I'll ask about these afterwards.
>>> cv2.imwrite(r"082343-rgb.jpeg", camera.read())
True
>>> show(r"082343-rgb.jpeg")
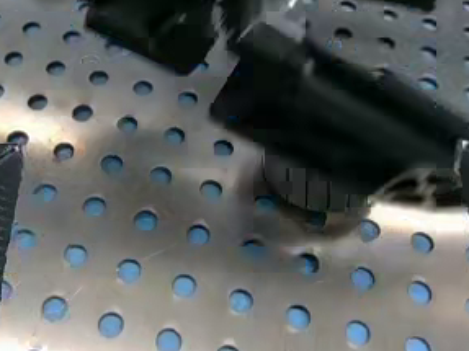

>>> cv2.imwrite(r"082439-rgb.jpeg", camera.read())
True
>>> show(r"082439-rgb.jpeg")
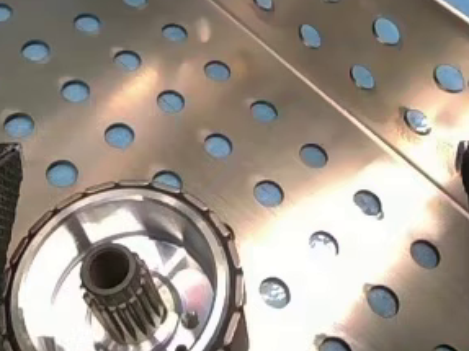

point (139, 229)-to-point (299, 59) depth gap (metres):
0.051
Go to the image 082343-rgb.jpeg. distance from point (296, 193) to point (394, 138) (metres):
0.051
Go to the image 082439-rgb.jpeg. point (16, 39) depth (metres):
0.160
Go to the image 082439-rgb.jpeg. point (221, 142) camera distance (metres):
0.155
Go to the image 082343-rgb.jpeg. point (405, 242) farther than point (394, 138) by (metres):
0.052
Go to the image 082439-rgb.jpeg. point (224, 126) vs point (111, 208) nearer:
point (111, 208)
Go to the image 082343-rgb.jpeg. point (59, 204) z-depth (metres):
0.195
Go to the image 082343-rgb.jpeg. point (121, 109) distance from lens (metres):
0.219
